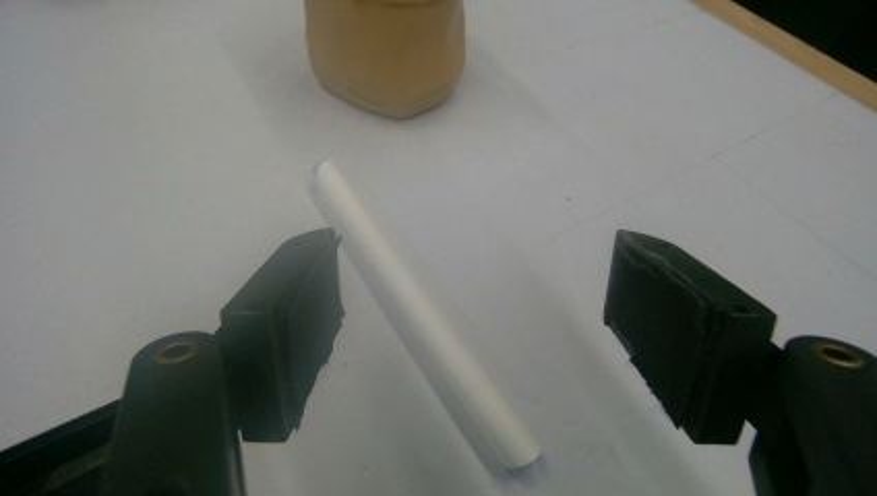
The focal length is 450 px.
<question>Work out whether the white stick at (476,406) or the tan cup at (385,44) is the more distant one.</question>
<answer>tan cup</answer>
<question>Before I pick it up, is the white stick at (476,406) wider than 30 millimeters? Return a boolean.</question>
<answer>false</answer>
